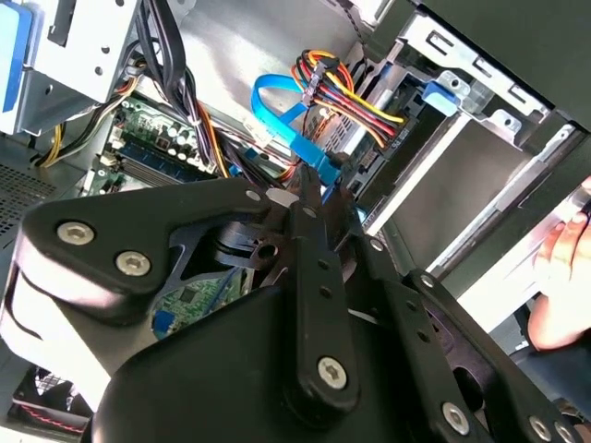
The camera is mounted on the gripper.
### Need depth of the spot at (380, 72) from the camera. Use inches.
Looks like 8.4 inches.

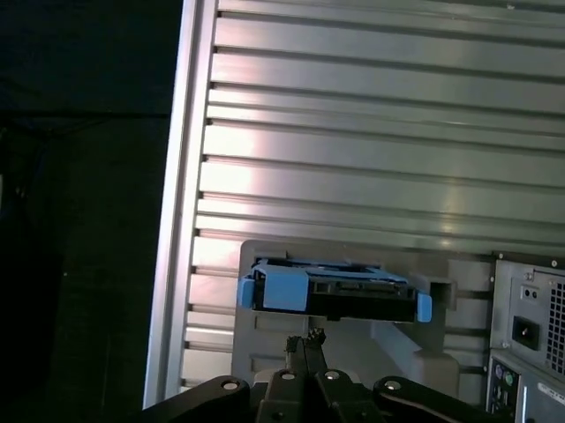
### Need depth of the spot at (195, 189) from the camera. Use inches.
Looks like 14.6 inches.

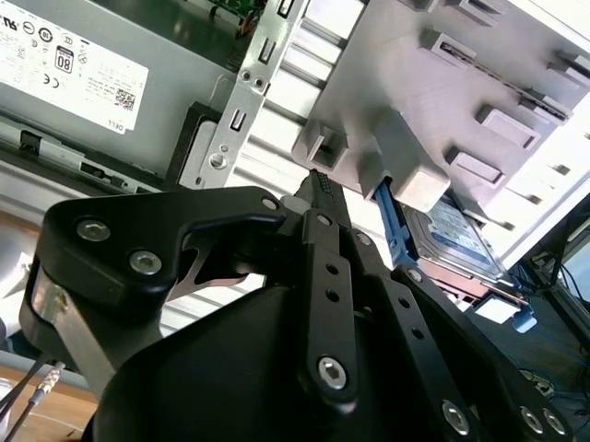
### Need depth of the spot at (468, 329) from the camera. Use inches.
Looks like 4.1 inches.

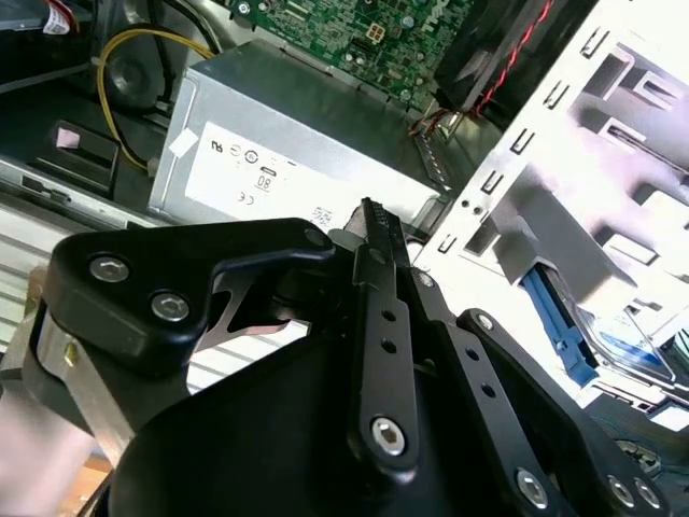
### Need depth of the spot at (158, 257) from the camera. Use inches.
Looks like 3.4 inches.

